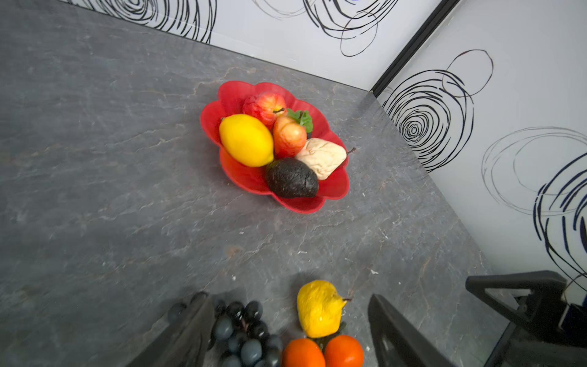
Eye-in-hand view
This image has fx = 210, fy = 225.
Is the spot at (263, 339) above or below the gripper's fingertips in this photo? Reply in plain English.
In the photo, the spot at (263, 339) is below the gripper's fingertips.
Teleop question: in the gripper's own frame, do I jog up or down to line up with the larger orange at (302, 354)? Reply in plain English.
For pointing at the larger orange at (302, 354), the required vertical shift in the gripper frame is down.
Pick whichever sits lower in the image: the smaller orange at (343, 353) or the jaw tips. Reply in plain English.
The smaller orange at (343, 353) is lower in the image.
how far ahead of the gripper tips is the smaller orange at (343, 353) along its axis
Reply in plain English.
The smaller orange at (343, 353): 59 millimetres.
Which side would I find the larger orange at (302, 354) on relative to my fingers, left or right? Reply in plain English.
Right, as far as I can tell.
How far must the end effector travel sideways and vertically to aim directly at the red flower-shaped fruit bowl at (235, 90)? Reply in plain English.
Needs 90 millimetres left and 67 millimetres up to point at the red flower-shaped fruit bowl at (235, 90).
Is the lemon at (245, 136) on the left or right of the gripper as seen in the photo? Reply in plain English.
Left, judging by the image.
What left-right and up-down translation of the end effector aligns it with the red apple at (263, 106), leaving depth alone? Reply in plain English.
Go 38 millimetres left and 50 millimetres up.
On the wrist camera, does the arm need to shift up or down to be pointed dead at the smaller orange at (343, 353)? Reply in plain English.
Needs to go down.
